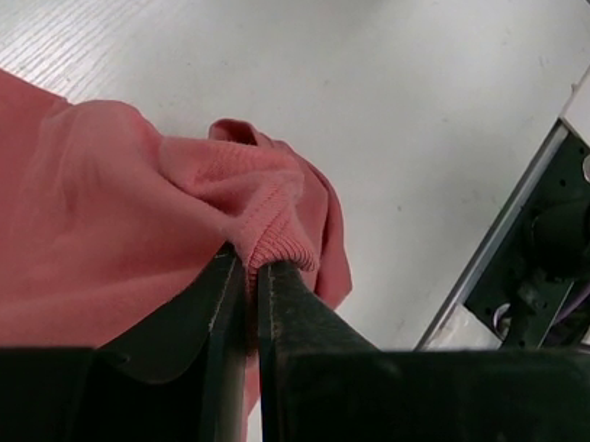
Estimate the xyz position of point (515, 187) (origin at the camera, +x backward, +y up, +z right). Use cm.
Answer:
(-48.7, 2.9, 18.7)

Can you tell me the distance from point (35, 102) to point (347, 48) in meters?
0.232

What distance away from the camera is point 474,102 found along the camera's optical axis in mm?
480

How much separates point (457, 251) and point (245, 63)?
0.220 m

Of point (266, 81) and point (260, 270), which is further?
point (266, 81)

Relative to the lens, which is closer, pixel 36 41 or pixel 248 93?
pixel 36 41

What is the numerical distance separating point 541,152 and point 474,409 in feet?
1.706

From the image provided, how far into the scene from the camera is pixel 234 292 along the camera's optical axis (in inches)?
4.27

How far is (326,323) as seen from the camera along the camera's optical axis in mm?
91

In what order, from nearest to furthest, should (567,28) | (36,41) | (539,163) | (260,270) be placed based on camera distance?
1. (260,270)
2. (36,41)
3. (539,163)
4. (567,28)

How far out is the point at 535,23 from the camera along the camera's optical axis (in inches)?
20.54

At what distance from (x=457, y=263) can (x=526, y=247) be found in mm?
64

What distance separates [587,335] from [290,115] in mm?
317

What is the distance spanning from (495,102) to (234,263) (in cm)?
42.4

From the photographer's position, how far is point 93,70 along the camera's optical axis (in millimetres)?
360

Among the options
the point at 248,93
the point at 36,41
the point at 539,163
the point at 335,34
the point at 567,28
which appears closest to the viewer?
the point at 36,41

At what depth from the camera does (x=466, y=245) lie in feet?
1.503

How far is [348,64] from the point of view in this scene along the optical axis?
0.437 metres

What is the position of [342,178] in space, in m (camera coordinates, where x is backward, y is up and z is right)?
(-0.422, 0.032, 0.035)

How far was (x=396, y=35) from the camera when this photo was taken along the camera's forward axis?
458mm

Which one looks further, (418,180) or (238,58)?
(418,180)

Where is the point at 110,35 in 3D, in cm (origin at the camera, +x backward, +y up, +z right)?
(-36.8, 12.4, -12.3)

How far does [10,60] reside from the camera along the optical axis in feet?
1.120
